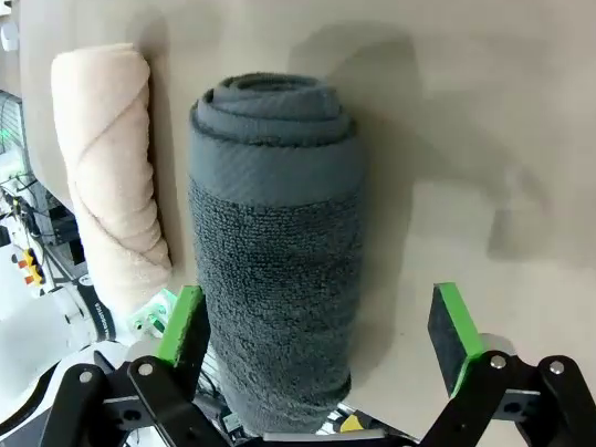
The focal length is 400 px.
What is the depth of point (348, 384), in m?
0.227
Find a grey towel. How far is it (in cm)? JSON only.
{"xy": [278, 248], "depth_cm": 15.0}
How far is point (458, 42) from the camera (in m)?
0.154
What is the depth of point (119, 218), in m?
0.274
